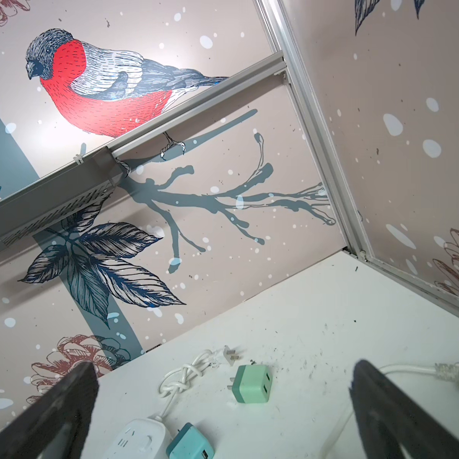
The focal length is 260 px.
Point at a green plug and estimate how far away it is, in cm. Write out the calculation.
Position in the image: (252, 381)
Opposite edges: (232, 384), (271, 384)
Size in pixels = 271 - 232 = 39 px
True size ≈ 5.3 cm
Depth = focal length * true size / size in pixels = 260 * 5.3 / 39 = 35.3 cm
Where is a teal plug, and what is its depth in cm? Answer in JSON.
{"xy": [191, 445], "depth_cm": 30.8}
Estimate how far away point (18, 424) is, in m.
0.065
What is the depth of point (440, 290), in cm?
43.1
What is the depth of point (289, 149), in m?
0.587
